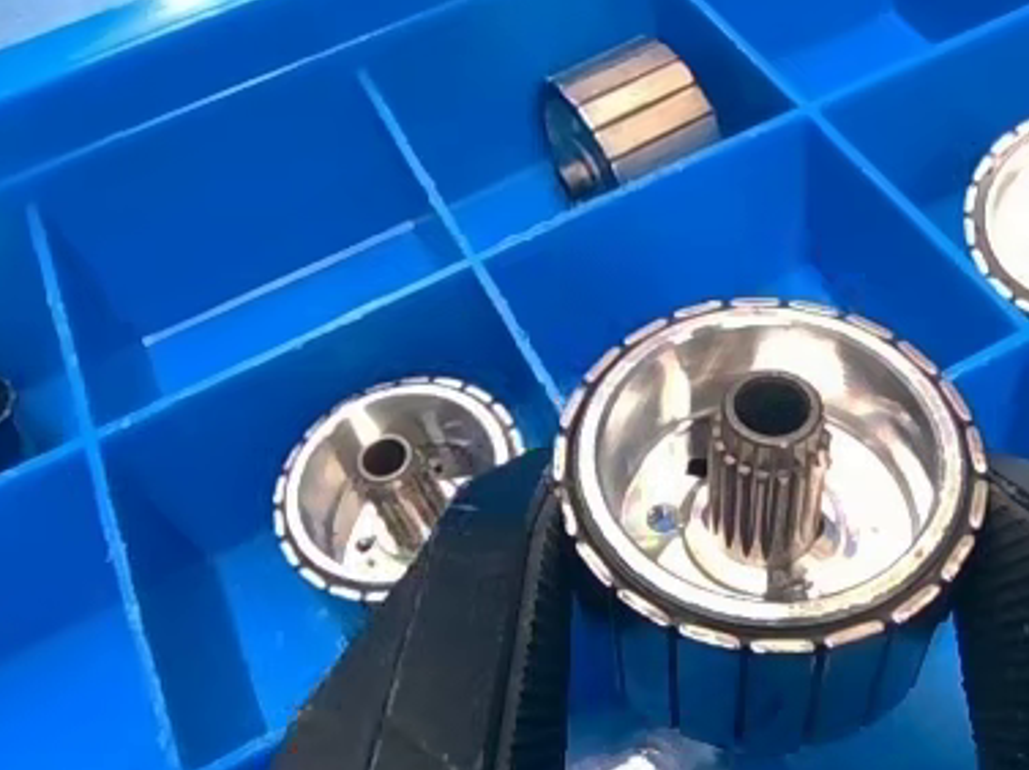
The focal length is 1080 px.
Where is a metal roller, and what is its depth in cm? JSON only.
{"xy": [771, 471], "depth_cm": 8.2}
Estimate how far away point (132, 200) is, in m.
0.161
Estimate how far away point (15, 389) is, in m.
0.172
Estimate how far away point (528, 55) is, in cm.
17.7
